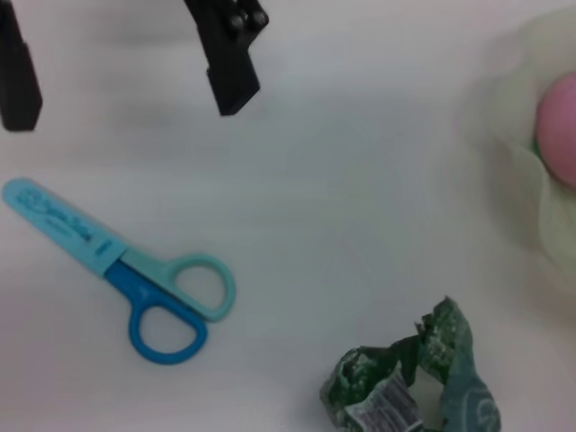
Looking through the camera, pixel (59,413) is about 22.5 cm away.
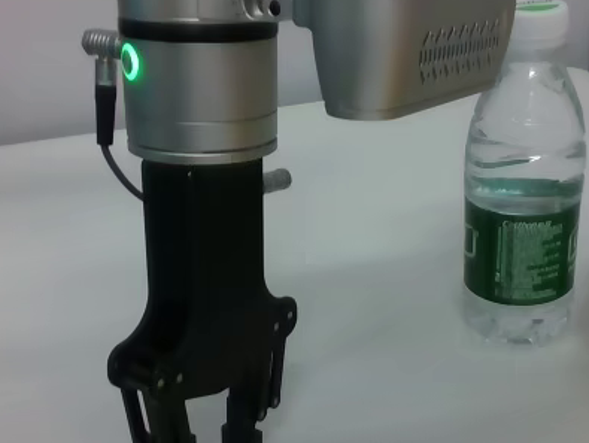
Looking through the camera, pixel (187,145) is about 32.2 cm away.
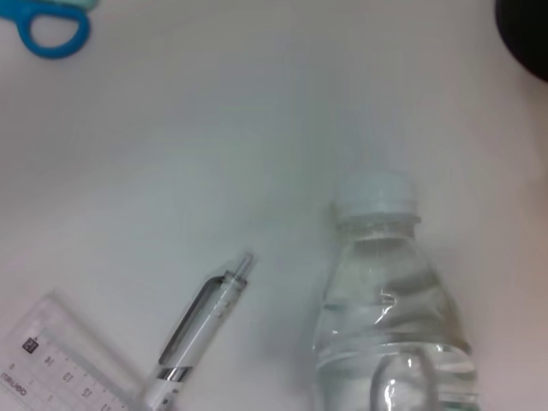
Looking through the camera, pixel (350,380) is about 20.0 cm away.
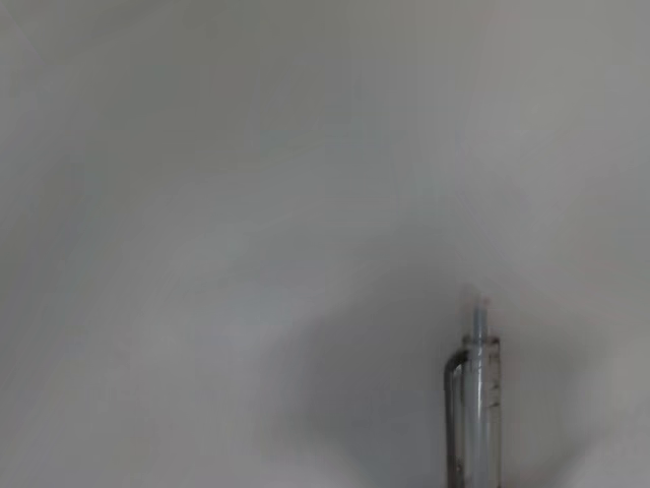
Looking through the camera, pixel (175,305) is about 20.1 cm away.
